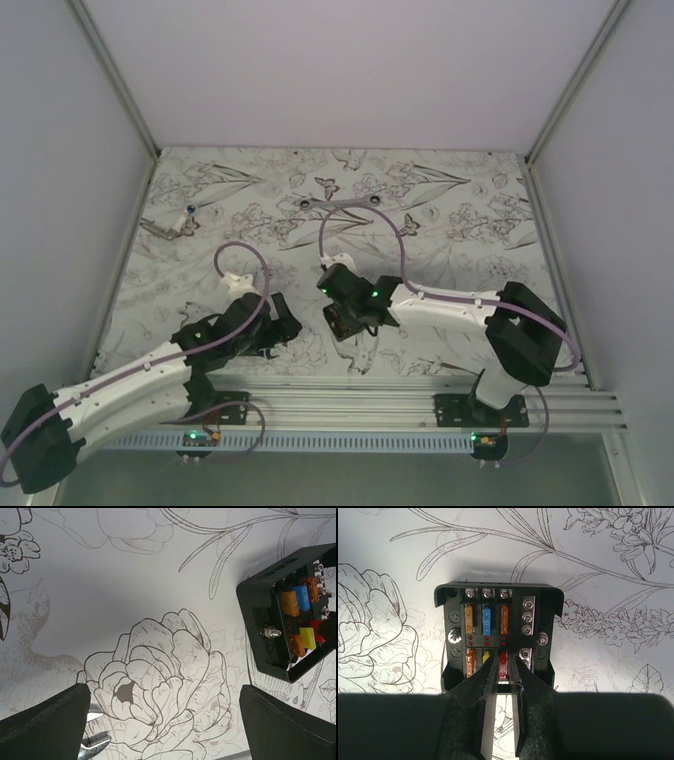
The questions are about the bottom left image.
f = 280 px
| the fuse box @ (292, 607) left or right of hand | right |
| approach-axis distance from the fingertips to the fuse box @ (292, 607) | 0.076 meters |
